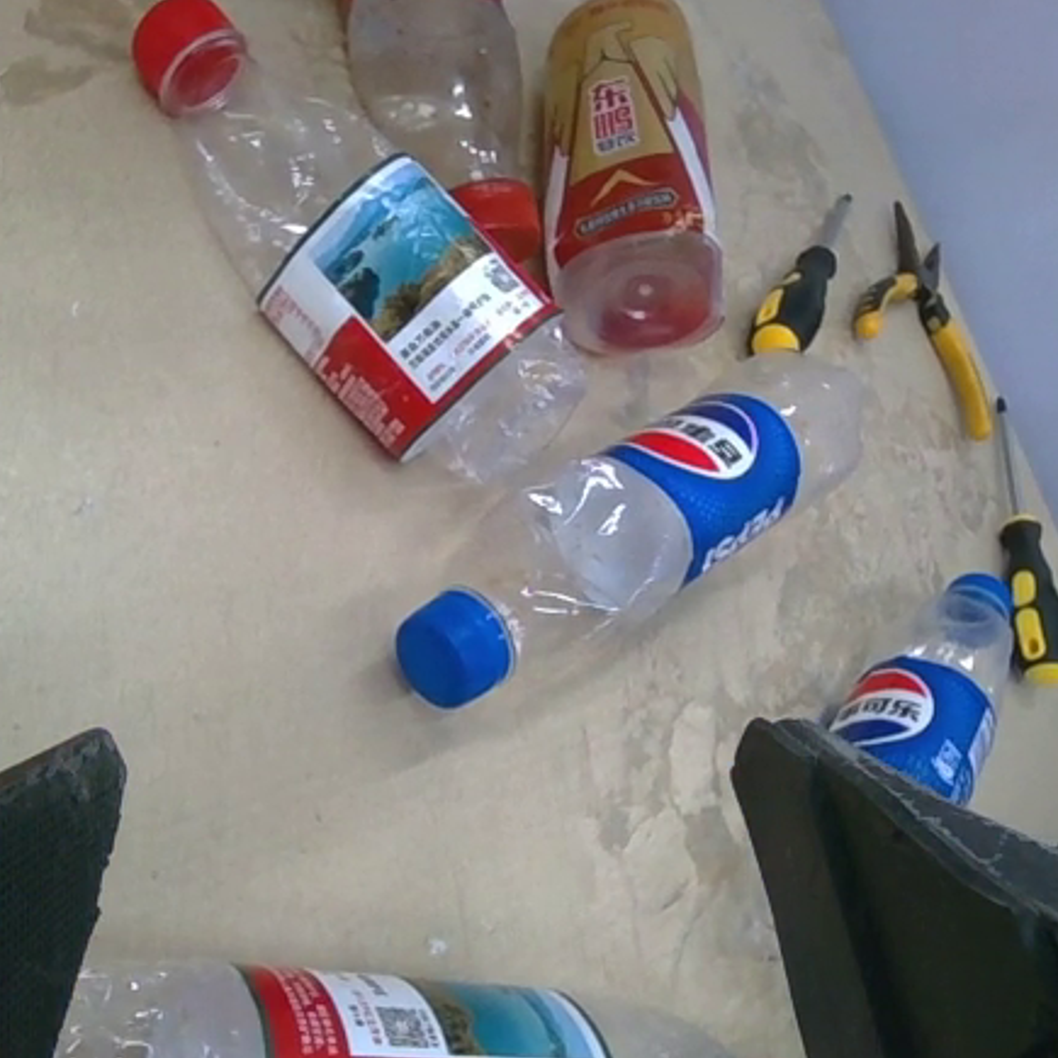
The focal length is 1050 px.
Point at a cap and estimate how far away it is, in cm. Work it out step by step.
Position in the image: (456, 653)
Endpoints: (407, 680), (501, 618)
Size in the image = sqrt((501 - 407)**2 + (680 - 618)**2) = 113 px
True size ~ 3.3 cm
Depth = focal length * true size / size in the image = 1050 * 3.3 / 113 = 30.7 cm
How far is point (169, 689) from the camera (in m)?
0.268
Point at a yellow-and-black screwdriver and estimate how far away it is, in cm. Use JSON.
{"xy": [1044, 640], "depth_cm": 53.8}
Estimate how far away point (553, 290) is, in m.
0.386
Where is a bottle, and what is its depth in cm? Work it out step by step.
Position in the image: (400, 305)
Endpoints: (261, 309), (414, 163)
Size in the image = sqrt((414 - 261)**2 + (309 - 163)**2) = 211 px
True size ~ 6.3 cm
Depth = focal length * true size / size in the image = 1050 * 6.3 / 211 = 31.4 cm
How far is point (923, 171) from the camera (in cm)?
73.1
